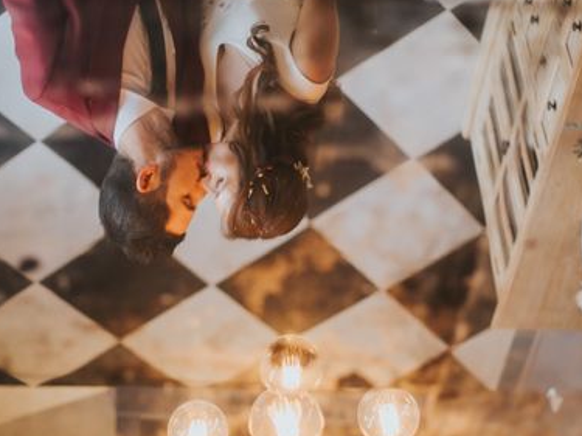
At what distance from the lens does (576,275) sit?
8.26 feet

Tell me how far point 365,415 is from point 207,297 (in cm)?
65

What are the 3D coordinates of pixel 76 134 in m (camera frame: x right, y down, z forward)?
(-0.55, -0.21, 2.27)

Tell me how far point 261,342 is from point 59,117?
3.28ft

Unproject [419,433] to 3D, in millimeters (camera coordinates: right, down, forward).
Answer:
(445, 746, 3082)

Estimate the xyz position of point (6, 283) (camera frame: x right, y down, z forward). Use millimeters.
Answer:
(-828, 190, 2551)

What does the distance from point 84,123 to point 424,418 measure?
1.58 meters

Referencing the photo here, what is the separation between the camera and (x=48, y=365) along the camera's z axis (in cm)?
276

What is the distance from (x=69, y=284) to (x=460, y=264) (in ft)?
3.87

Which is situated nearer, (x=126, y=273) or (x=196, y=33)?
(x=196, y=33)

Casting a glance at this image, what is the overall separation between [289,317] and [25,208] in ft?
2.87

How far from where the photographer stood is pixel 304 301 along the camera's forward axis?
9.02 feet

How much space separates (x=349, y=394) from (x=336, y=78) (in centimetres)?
118

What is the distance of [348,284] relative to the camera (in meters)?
2.73

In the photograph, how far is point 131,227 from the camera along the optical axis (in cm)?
243

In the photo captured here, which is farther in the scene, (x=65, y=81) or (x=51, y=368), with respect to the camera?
(x=51, y=368)

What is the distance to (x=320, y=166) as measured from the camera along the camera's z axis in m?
2.46

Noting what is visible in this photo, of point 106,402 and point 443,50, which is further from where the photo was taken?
point 106,402

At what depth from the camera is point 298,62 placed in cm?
225

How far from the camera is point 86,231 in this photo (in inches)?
96.8

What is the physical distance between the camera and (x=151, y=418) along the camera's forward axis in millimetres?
2920
